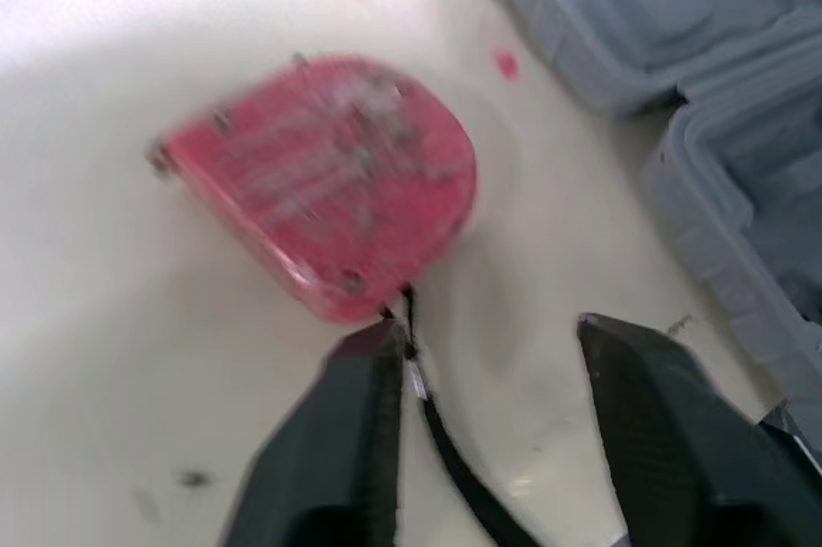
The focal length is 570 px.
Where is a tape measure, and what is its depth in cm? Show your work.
Position in the image: (328, 182)
Edges: (252, 89), (432, 260)
Size in the image = sqrt((432 - 252)^2 + (260 - 89)^2) = 248 px
Actual size ≈ 5.4 cm
Depth = focal length * actual size / size in the image = 570 * 5.4 / 248 = 12.4 cm
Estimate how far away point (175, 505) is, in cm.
10.5
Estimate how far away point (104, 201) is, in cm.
11.5
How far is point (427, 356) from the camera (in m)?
0.125
